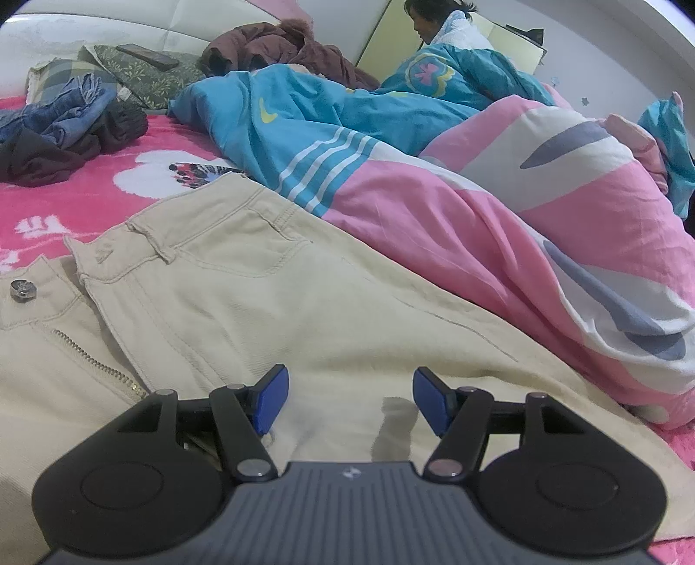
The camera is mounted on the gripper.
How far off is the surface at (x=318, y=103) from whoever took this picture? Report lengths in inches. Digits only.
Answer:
20.8
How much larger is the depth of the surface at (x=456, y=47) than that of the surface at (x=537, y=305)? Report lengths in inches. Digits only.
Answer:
9.9
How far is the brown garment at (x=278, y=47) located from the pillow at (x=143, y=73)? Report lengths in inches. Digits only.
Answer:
17.0
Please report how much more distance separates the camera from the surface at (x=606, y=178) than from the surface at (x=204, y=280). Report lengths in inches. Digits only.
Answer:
3.4
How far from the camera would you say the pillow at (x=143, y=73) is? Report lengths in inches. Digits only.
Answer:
17.8
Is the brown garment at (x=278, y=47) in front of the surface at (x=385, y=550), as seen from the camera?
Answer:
no
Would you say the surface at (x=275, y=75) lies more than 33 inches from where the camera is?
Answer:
no
